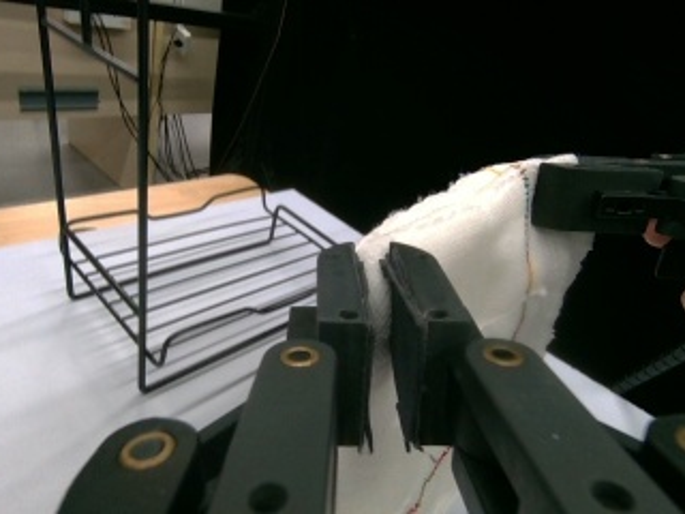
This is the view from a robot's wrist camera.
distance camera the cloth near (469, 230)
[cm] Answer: 14.1
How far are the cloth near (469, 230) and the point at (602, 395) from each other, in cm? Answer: 34.1
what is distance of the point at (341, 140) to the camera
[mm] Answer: 1446
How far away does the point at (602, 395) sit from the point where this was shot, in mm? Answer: 400
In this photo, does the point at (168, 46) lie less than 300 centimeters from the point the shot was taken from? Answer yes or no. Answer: Yes.
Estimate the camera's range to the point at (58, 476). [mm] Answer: 230
